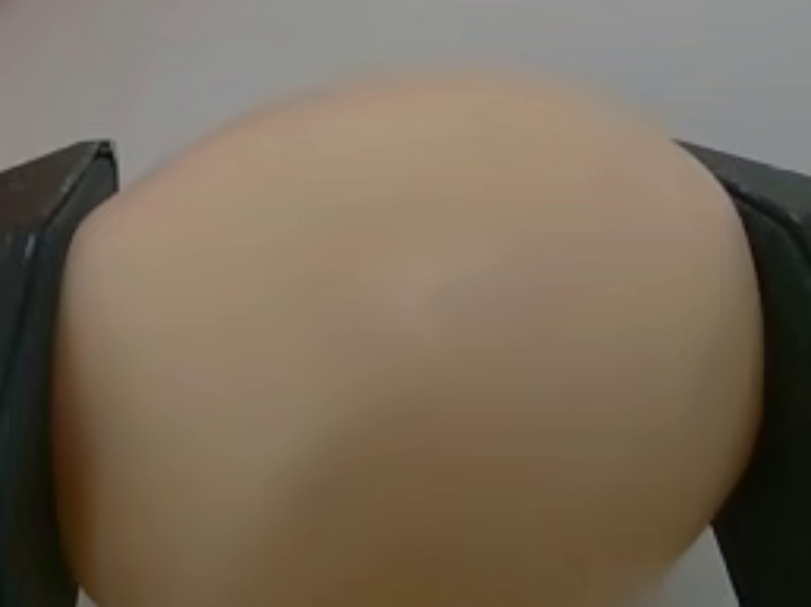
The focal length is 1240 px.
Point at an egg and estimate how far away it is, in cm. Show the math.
Location: (410, 366)
Opposite edges: (54, 422), (760, 351)
Span in the image = √((760 - 54)² + (422 - 351)²) = 710 px
True span ≈ 4.3 cm
Distance = focal length × true span / span in the image = 1240 × 4.3 / 710 = 7.5 cm
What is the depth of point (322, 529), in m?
0.068
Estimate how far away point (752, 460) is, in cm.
7.8
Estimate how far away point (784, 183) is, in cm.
8.6
